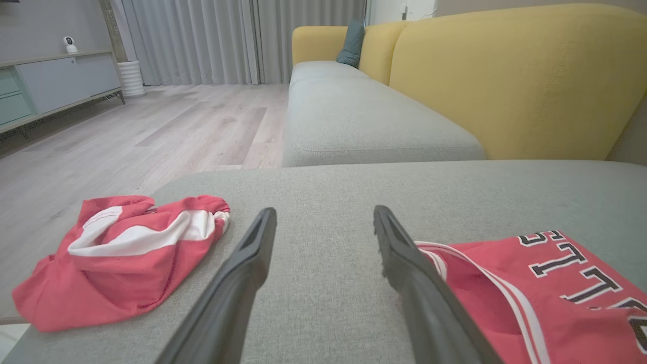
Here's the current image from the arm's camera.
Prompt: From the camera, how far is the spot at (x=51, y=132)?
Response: 1739 mm

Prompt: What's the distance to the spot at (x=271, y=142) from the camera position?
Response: 1585 mm

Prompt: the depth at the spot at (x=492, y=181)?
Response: 398 mm

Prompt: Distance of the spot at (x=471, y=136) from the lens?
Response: 726 mm

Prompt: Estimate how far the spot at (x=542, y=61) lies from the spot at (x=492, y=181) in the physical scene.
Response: 408 mm

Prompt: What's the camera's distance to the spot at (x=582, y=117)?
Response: 572 mm

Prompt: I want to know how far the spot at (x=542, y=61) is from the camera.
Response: 556 mm

